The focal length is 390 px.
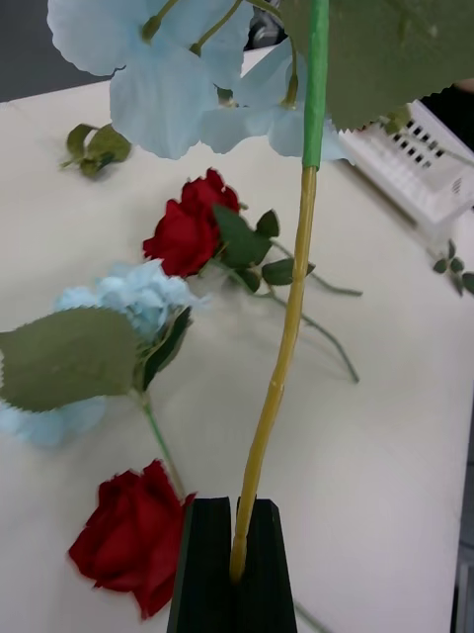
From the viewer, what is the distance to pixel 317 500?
1.250ft

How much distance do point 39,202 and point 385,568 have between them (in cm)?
50.8

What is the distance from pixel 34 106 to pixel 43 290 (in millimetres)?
254

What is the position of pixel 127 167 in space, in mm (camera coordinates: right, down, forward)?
(-133, -185, 478)

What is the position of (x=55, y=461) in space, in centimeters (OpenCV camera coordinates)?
(-13.5, 10.9, 29.1)

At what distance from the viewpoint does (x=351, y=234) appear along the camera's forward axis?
66.0 cm

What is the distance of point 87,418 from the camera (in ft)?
1.022

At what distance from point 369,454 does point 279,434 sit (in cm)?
12.3

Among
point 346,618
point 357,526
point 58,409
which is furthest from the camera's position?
point 357,526

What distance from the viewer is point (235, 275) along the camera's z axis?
1.391 ft

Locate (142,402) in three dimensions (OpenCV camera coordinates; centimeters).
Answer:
(-7.4, 6.8, 31.0)

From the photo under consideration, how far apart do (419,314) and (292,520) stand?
428 mm

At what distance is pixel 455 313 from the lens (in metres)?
0.710

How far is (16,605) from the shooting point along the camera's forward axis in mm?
242

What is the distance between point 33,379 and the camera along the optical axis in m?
0.211

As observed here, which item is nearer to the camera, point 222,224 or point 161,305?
point 161,305

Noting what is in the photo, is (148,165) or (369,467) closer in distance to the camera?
(369,467)

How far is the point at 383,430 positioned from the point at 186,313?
295 mm

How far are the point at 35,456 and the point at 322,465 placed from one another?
0.273 meters

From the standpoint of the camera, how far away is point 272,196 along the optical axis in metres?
0.602

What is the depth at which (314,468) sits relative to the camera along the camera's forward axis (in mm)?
398

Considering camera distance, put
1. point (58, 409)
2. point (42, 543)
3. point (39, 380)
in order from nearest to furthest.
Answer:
point (39, 380)
point (42, 543)
point (58, 409)

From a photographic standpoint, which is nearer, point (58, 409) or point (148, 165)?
point (58, 409)
